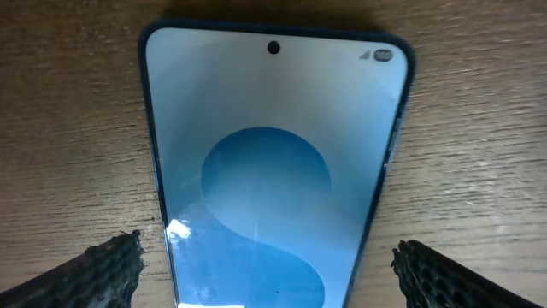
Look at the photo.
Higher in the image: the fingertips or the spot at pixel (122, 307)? the fingertips
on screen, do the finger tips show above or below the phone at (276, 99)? below
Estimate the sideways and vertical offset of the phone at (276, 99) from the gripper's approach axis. right: 0.2 cm and up: 4.9 cm
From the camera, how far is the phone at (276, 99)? 8.8 cm
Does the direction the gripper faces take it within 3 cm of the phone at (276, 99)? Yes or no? no
